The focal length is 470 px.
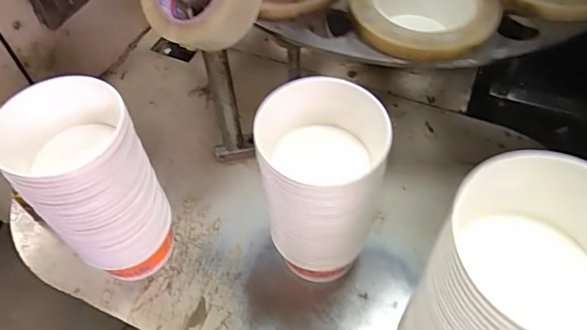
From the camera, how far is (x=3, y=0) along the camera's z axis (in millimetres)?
578

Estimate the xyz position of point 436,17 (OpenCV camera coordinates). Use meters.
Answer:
(0.179, -0.184, 0.577)

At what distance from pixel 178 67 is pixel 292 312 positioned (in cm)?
45.5

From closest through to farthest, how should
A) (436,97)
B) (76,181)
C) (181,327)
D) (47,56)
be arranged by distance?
(76,181), (181,327), (47,56), (436,97)

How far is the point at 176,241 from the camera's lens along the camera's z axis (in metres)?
0.611

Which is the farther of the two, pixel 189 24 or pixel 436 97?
pixel 436 97

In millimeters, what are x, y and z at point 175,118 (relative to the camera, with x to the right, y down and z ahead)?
(-184, -73, 728)

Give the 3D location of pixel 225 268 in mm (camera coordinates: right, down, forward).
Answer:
(-85, 129, 588)

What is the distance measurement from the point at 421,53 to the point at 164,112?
1.374 feet

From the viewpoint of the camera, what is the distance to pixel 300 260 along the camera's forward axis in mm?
501

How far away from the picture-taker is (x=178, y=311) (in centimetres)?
56.0

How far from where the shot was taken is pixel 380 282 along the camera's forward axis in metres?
0.572

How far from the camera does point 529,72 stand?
2.287 feet

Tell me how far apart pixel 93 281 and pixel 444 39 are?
1.643 ft

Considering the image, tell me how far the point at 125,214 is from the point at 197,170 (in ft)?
0.757

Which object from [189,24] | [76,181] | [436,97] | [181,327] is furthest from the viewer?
[436,97]

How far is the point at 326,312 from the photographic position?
21.73 inches

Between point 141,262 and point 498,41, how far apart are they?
0.470 metres

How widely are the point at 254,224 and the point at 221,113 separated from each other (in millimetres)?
152

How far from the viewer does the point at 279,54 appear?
2.595ft

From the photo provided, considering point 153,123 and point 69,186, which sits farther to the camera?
point 153,123

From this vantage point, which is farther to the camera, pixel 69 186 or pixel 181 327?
pixel 181 327

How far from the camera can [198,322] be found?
1.818 feet
